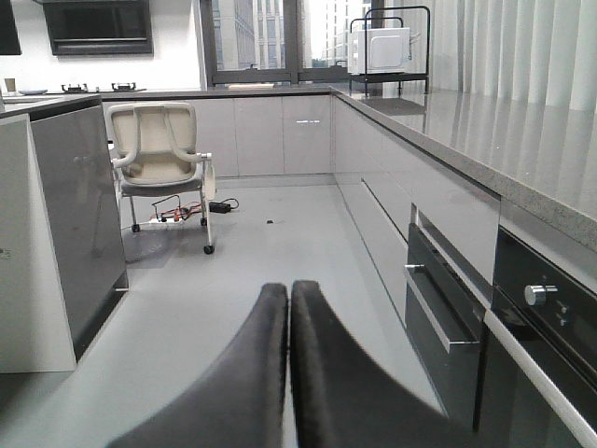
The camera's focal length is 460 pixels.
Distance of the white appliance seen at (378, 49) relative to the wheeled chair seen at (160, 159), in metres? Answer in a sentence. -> The Euclidean distance from the wheeled chair seen at (160, 159) to the white appliance seen at (378, 49) measures 1.34 metres.
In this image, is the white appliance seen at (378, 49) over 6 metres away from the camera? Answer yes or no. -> no
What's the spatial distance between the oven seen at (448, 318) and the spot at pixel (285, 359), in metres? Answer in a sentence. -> From the oven seen at (448, 318) to the spot at pixel (285, 359) it is 1.15 metres.
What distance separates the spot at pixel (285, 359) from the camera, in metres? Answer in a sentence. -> The spot at pixel (285, 359) lies at roughly 0.10 metres from the camera.
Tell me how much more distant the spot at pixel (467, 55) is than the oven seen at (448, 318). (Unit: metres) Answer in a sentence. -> Depth-wise, the spot at pixel (467, 55) exceeds the oven seen at (448, 318) by 1.37 metres.
